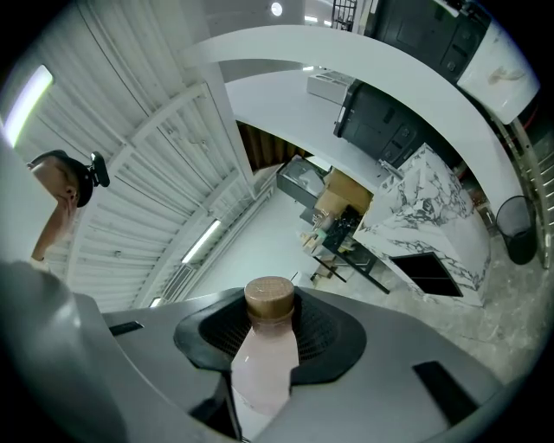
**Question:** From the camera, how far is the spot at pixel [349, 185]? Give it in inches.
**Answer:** 46.9

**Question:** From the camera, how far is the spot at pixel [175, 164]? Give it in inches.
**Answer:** 57.2

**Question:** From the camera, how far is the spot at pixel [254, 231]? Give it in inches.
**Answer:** 146.4

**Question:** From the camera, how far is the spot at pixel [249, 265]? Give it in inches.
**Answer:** 135.3

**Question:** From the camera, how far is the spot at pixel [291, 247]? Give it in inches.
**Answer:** 138.5

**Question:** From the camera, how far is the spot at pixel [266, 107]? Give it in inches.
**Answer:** 56.0

